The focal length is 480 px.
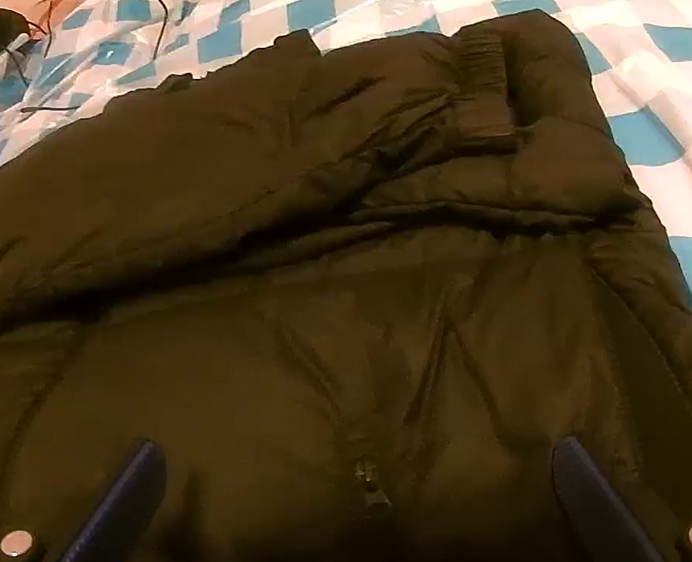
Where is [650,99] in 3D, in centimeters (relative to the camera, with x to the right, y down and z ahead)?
(19.1, -11.9, 24.1)

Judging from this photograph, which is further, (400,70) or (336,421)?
(400,70)

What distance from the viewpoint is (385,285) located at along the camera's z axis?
7.29 inches

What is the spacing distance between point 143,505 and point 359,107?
19.3 cm

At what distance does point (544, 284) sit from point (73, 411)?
21.0 cm

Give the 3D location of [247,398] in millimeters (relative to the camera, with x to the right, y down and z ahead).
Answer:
(-37, 43, 169)

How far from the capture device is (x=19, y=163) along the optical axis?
327 mm

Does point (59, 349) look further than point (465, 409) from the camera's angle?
Yes

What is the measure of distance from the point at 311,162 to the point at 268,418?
0.110 metres

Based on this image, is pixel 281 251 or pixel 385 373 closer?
pixel 385 373

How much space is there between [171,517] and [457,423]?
0.348 ft

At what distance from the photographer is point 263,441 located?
0.157m

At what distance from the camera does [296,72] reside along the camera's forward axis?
26.7cm

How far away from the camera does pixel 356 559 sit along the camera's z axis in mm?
126

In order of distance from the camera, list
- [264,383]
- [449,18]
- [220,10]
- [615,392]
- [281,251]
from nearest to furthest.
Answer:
1. [615,392]
2. [264,383]
3. [281,251]
4. [449,18]
5. [220,10]

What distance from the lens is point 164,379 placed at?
0.183m

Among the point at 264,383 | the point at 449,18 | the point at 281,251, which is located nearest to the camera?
the point at 264,383

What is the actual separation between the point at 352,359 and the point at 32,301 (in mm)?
198

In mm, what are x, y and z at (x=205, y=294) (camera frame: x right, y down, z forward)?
(-65, 6, 213)

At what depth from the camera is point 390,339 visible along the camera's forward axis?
0.555 feet

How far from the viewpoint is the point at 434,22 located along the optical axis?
0.406m

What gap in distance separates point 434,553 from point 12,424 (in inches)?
8.65

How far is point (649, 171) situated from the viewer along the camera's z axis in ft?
0.669
